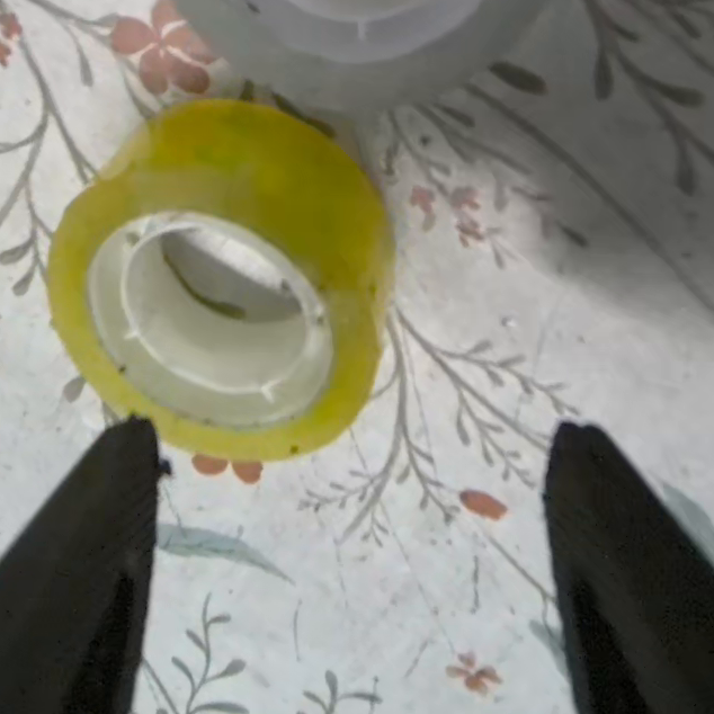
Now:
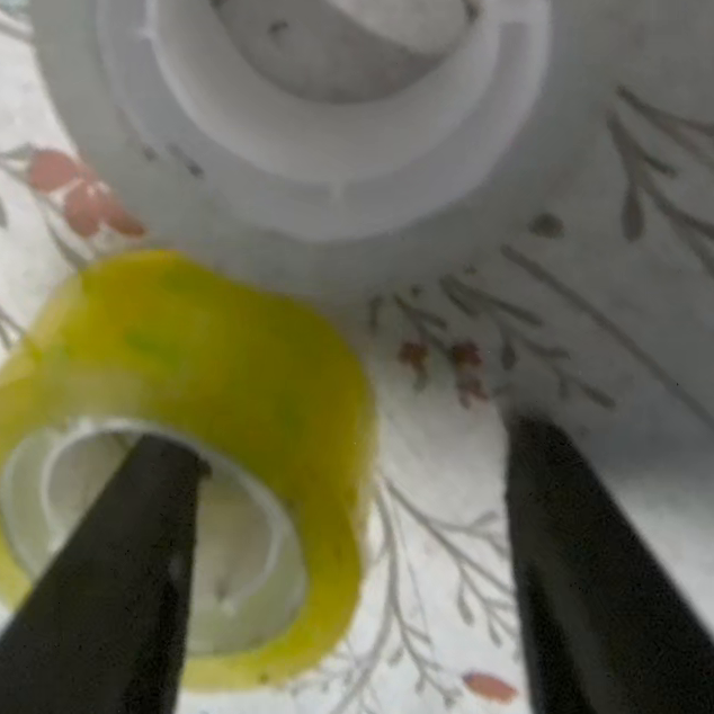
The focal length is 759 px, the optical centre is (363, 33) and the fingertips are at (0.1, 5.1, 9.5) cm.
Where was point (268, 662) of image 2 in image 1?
[298, 434]
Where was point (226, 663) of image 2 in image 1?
[264, 435]
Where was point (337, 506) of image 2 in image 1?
[361, 295]
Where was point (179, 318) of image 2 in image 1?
[233, 142]
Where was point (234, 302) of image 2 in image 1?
[277, 132]
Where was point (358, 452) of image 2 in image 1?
[377, 265]
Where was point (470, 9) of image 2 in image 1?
out of view
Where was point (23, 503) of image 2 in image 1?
[105, 293]
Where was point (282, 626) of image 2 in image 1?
[310, 402]
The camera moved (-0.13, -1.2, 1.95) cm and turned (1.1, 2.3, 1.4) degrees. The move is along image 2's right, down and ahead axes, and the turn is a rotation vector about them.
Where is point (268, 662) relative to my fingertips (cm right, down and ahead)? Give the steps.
Match in image 1: (298, 434)
Lens distortion: small
Without the rotation = (298, 434) rotated by (-1.1, -2.3, -1.4) degrees = (277, 456)
Shift in y = 456 - 662 = -206 px
Pixels from centre = 456 - 33 = 423 px
Depth = (focal length · move down - pixels from centre · move ahead) / shift = (759 · (-1.2) - 423 · 1.95) / (-206) = (-910.8 - 824.85) / (-206) = -1735.65 / (-206) = 8.4 cm
Right of the camera ≈ -1.0 cm
Down from the camera ≈ 6.6 cm
Offset = (right, down, depth) - fingertips = (-1.0, 6.6, 8.4) - (0.1, 5.1, 9.5) = (-1.1, 1.5, -1.1) cm
Between the fingers? yes
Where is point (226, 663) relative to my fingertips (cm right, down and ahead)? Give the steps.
Match in image 1: (264, 435)
Lens distortion: small
Without the rotation = (264, 435) rotated by (-1.1, -2.3, -1.4) degrees = (242, 459)
Shift in y = 459 - 663 = -204 px
Pixels from centre = 459 - 33 = 426 px
Depth = (focal length · move down - pixels from centre · move ahead) / shift = (759 · (-1.2) - 426 · 1.95) / (-204) = (-910.8 - 830.7) / (-204) = -1741.5 / (-204) = 8.5 cm
Right of the camera ≈ -1.5 cm
Down from the camera ≈ 6.6 cm
Offset = (right, down, depth) - fingertips = (-1.5, 6.6, 8.5) - (0.1, 5.1, 9.5) = (-1.6, 1.5, -1.0) cm
Between the fingers? yes
